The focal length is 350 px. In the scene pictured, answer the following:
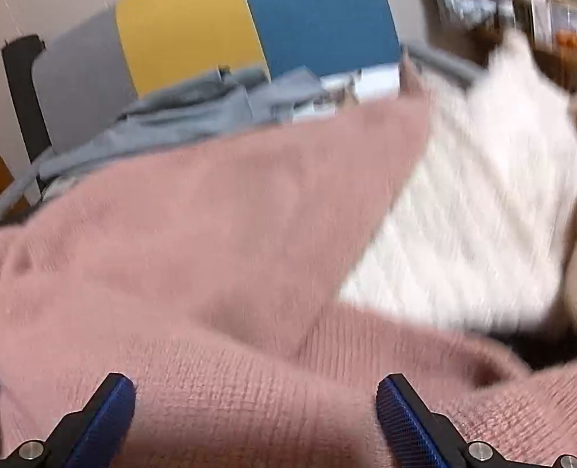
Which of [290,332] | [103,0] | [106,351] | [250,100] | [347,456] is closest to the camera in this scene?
[347,456]

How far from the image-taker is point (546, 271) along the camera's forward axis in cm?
13.0

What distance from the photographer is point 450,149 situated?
171mm

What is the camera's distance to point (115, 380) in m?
0.088

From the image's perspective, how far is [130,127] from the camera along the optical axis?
78.7cm

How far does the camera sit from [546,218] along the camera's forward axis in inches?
5.47

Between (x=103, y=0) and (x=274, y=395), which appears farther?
(x=103, y=0)

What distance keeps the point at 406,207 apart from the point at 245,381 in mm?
113

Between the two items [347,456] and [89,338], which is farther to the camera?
[89,338]

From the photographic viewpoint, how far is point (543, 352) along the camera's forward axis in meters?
0.125

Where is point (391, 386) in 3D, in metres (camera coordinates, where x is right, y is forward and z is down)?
(0.032, 0.096, 0.045)

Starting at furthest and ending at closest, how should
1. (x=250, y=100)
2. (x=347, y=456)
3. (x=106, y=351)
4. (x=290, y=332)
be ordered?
1. (x=250, y=100)
2. (x=290, y=332)
3. (x=106, y=351)
4. (x=347, y=456)

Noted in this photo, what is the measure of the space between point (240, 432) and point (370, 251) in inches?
3.92

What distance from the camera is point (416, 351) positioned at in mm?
128

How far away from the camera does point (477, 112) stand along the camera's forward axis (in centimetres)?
17.6

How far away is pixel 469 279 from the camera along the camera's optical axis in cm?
14.0

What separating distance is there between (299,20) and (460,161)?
33.86 inches

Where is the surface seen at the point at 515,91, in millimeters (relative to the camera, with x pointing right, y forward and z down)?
(142, 174, -93)

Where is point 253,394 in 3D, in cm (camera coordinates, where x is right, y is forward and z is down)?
(-1.0, 9.7, 4.8)

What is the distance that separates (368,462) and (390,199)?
0.399 feet

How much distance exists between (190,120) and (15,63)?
2.839 ft

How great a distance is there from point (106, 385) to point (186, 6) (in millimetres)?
1030
